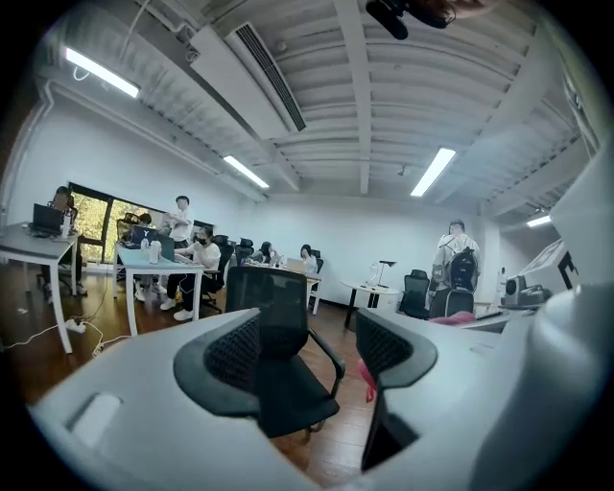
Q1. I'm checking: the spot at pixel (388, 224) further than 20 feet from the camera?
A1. No.

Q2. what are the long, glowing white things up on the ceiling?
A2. ceiling lights

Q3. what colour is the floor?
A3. the floor is brown.

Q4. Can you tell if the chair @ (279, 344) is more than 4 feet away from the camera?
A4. No.

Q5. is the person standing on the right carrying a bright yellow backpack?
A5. no, the backpack on the person at the right is dark.

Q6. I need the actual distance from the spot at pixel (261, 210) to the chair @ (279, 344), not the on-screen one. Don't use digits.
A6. Twelve feet.

